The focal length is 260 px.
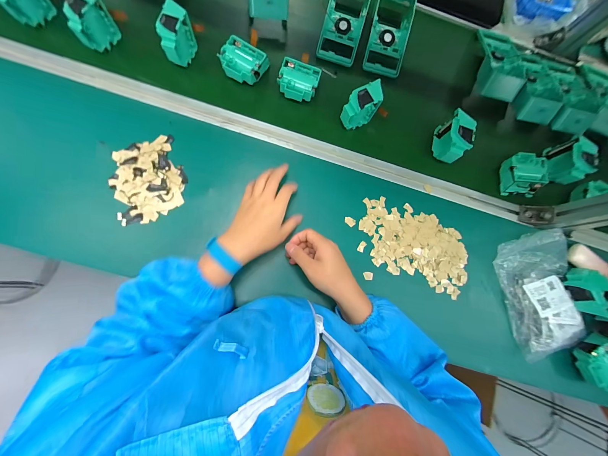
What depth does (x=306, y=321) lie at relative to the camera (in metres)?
0.316

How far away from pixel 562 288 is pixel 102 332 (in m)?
0.755

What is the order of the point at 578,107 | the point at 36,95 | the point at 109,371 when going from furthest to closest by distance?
the point at 578,107
the point at 36,95
the point at 109,371

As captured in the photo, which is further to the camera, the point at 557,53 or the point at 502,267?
the point at 557,53

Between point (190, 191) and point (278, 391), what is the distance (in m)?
0.508

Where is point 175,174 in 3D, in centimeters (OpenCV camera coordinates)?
(-22.4, -9.3, 46.0)

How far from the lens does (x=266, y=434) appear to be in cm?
20.3

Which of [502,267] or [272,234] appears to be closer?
[272,234]

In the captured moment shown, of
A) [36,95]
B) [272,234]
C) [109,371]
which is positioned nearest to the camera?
[109,371]

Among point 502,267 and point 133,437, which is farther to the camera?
point 502,267

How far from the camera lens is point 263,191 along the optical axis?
42.6cm

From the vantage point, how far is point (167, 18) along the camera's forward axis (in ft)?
1.446

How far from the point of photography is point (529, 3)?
59.6 cm

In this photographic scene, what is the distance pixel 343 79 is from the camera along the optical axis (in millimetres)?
557

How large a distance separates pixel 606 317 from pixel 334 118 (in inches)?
25.06

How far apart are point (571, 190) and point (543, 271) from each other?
0.565 feet

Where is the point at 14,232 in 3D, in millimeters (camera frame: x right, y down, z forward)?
(-541, 8, 493)

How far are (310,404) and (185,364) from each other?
13.4 cm

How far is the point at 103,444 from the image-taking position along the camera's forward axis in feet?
0.574

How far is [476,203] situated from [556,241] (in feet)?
0.485

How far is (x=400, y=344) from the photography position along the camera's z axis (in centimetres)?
39.1

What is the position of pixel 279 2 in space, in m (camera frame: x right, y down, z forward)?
(-0.048, -0.439, 0.513)

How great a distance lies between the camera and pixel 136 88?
48.8 centimetres
